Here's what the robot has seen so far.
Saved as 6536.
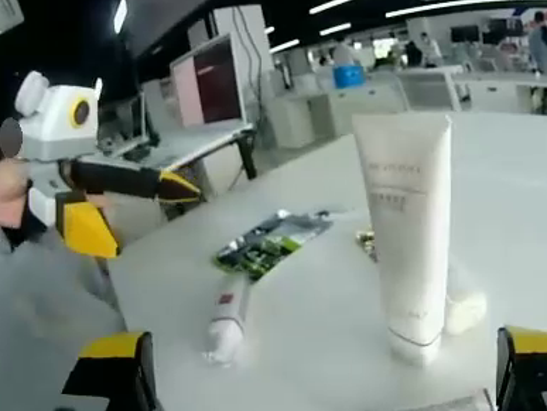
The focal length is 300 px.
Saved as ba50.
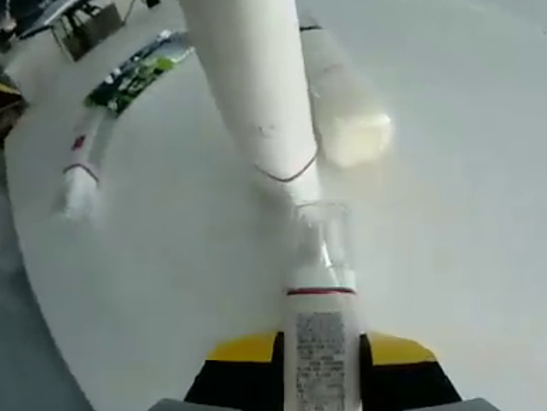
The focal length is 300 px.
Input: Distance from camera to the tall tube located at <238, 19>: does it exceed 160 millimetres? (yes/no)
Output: no
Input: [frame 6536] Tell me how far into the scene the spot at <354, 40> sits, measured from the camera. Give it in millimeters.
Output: 4613 millimetres
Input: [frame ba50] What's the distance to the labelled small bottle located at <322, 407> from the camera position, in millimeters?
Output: 81 millimetres
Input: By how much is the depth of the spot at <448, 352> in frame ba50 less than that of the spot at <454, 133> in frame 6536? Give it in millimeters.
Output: 595 millimetres
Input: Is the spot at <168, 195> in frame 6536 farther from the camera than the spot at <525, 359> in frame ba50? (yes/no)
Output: yes
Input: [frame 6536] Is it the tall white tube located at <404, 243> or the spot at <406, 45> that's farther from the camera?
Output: the spot at <406, 45>
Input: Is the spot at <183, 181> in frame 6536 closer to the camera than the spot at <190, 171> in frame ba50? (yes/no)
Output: no
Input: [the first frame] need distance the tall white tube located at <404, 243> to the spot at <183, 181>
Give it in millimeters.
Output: 224 millimetres
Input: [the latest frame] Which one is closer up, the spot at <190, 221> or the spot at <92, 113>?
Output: the spot at <190, 221>
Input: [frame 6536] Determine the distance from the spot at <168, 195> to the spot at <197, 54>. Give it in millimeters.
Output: 631 millimetres
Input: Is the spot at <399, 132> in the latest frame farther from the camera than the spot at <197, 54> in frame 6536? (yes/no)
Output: no
